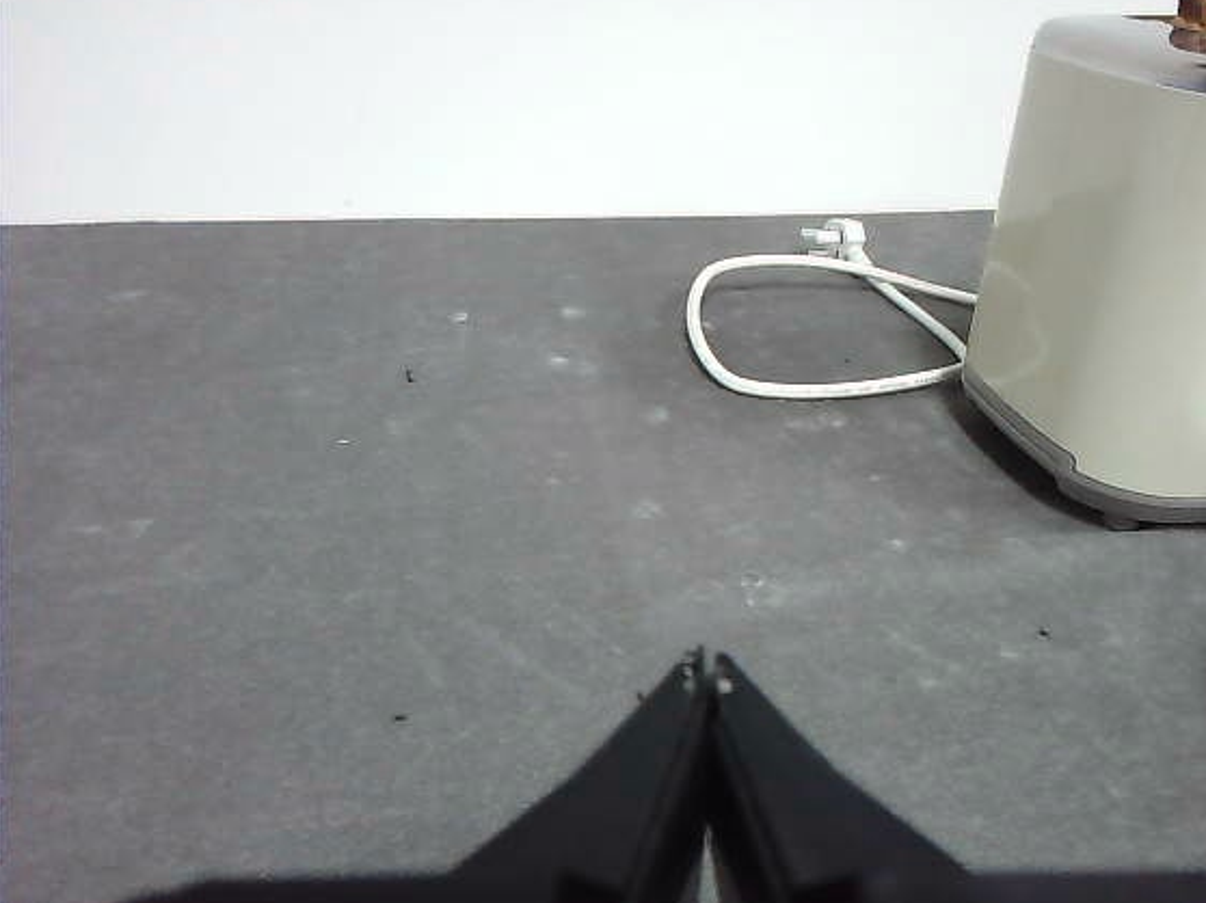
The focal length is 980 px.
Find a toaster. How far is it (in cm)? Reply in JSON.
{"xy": [1176, 335], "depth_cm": 35.9}
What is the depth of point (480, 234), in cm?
70.9
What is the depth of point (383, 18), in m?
0.66
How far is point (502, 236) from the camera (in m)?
0.71
